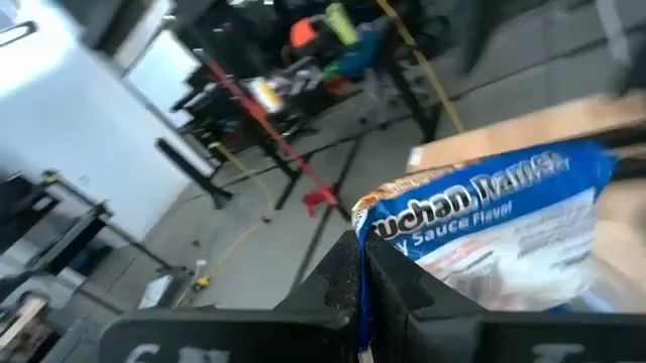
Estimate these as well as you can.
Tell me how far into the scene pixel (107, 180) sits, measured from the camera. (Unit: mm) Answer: 3876
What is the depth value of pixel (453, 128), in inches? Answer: 81.0
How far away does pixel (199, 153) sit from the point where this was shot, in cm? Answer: 435.2
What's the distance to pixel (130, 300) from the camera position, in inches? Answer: 112.5
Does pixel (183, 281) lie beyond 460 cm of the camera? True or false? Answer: False.
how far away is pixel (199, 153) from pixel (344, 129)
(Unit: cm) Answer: 224.9
